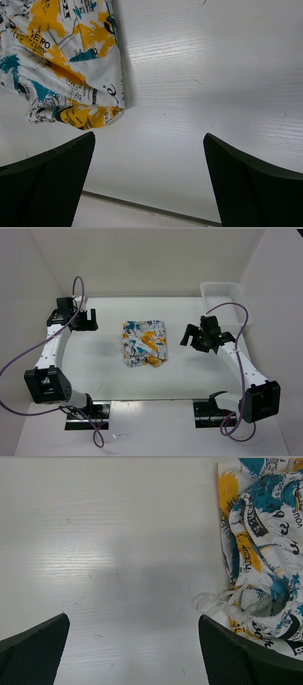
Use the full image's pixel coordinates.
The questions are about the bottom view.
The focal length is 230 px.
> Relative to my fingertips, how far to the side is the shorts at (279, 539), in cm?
Right by 18.5 cm.
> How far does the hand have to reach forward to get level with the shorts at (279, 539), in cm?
15.8 cm.
